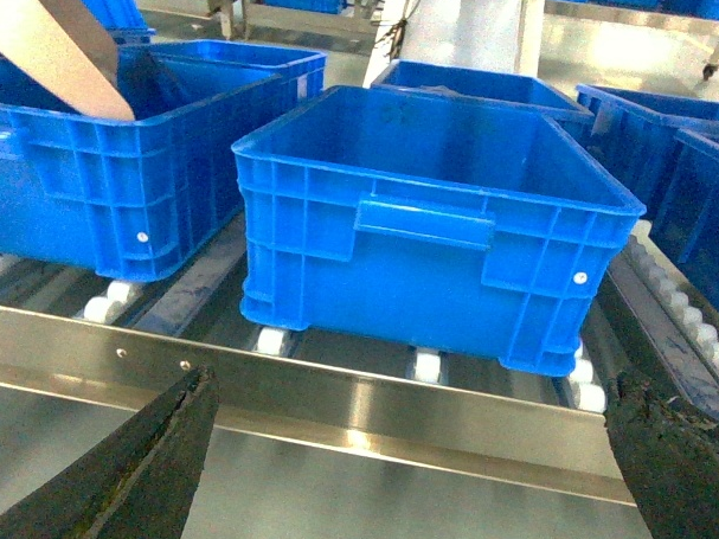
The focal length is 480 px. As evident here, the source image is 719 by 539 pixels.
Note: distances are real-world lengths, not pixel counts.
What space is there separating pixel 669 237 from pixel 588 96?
1.398 feet

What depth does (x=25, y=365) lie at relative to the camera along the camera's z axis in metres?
0.431

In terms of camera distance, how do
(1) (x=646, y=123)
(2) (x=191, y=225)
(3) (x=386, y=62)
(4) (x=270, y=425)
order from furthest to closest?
1. (3) (x=386, y=62)
2. (1) (x=646, y=123)
3. (2) (x=191, y=225)
4. (4) (x=270, y=425)

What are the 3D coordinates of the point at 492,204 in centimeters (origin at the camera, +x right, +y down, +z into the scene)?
(9.8, -4.8, 35.3)

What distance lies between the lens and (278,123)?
0.470m

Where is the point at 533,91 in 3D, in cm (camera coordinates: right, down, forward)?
(37.3, -38.2, 101.8)

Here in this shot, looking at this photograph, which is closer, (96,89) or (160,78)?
(96,89)

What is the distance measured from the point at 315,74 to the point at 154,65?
13.66 inches

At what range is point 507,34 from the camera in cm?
129.1

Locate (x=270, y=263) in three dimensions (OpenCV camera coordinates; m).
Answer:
(-0.078, -0.005, 0.415)

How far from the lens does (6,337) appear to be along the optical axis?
1.355 feet

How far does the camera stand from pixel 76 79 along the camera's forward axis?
42.0 cm

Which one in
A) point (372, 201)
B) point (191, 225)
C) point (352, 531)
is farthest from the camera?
point (352, 531)

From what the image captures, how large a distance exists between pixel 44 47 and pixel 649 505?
0.507m

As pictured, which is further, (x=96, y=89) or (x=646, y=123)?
(x=646, y=123)

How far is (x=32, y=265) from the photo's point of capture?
53.2cm

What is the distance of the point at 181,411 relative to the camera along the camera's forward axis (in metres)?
0.081

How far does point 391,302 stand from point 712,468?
0.343 meters

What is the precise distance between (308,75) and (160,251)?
0.626 meters

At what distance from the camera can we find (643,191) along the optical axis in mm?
770

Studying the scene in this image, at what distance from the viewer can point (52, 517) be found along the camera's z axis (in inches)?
2.38

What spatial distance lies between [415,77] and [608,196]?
766mm

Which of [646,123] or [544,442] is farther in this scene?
[646,123]
